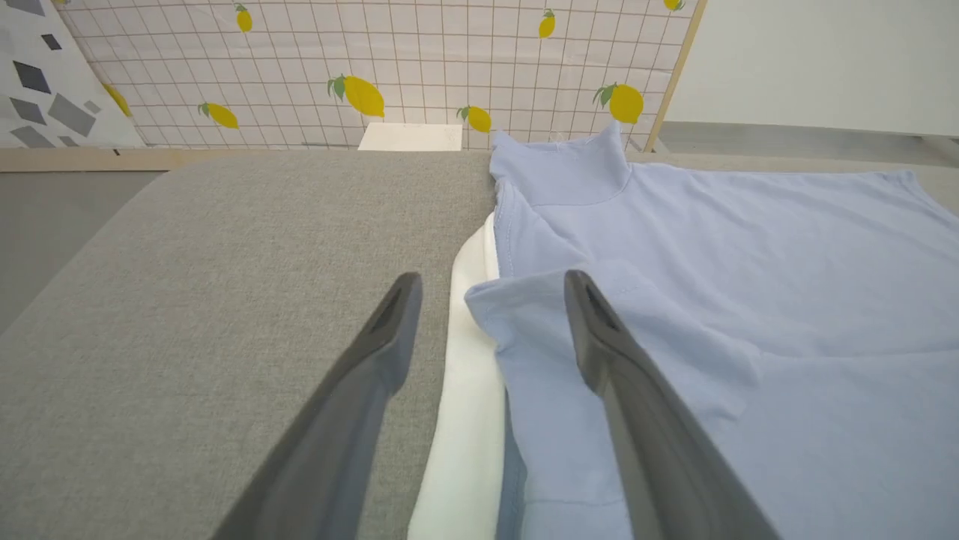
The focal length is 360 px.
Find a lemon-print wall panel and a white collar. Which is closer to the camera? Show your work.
Lemon-print wall panel: at (420, 59), depth ≈ 71.8 cm
White collar: at (464, 390), depth ≈ 19.5 cm
Depths: 19.5 < 71.8
Closer: white collar
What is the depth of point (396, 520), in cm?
15.8
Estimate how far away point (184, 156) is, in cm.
85.2
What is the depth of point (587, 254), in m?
0.251
